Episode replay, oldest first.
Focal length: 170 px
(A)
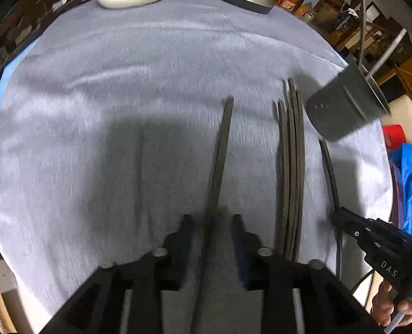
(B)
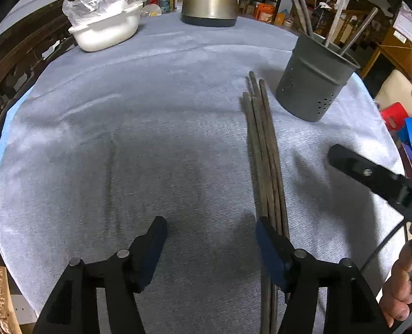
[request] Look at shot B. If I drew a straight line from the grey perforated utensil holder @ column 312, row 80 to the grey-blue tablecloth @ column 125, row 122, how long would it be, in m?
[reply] 0.202
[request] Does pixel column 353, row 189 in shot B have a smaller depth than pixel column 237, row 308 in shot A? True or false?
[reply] false
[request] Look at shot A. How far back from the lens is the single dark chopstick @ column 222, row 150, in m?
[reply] 0.154
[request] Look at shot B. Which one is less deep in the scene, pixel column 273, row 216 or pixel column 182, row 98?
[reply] pixel column 273, row 216
